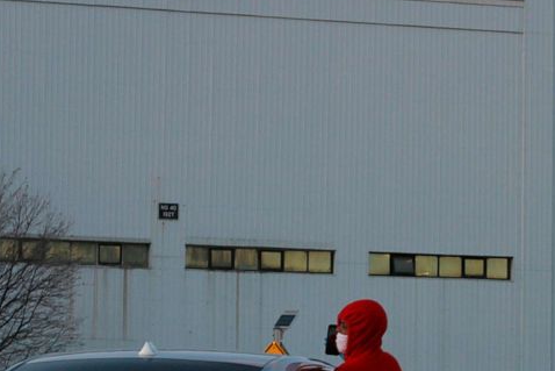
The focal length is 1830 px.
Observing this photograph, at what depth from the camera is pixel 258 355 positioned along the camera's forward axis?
989 centimetres

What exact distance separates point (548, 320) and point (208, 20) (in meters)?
13.5

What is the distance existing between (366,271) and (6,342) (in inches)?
490

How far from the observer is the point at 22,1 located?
53273 millimetres

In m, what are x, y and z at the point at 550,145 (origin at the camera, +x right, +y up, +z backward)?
(8.24, 1.19, -54.84)

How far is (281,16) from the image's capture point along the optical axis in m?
54.3

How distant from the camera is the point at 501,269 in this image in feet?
179

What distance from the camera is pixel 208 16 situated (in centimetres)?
5393

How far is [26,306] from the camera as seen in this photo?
47260mm

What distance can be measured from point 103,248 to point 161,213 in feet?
6.40

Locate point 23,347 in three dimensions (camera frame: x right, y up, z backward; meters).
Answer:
(-6.60, -4.20, -47.66)

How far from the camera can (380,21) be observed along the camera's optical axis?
54644mm

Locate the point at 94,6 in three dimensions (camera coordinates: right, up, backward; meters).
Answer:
(-5.30, 5.18, -53.44)

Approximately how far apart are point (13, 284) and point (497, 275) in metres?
15.2

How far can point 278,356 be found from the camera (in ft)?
32.5

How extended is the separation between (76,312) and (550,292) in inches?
557

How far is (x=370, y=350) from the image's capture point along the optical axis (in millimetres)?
10941

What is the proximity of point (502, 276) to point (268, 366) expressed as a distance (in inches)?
1789
